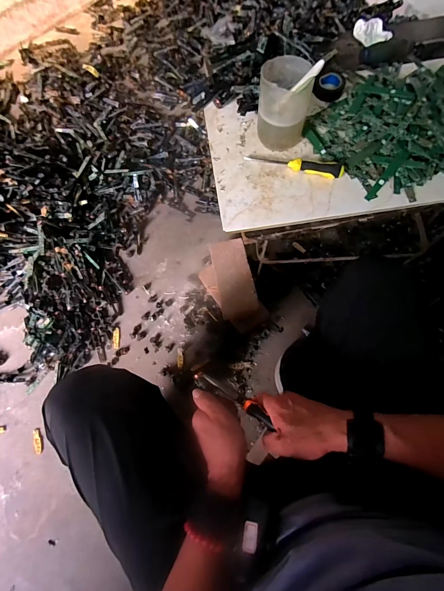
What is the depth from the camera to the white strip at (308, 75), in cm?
36.4
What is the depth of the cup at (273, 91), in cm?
45.9
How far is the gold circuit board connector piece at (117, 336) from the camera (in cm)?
88.8
